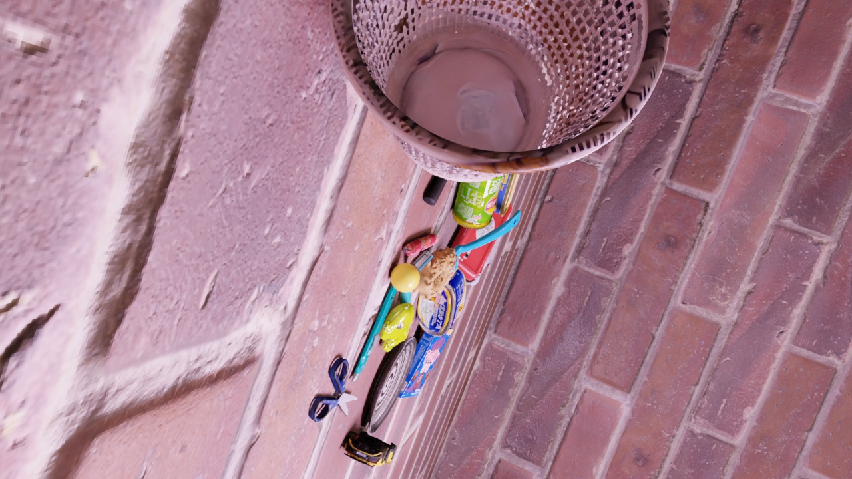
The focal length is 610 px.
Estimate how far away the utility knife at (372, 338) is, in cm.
85.7
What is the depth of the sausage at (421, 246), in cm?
91.2
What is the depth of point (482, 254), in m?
1.19
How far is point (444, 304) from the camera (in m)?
1.07
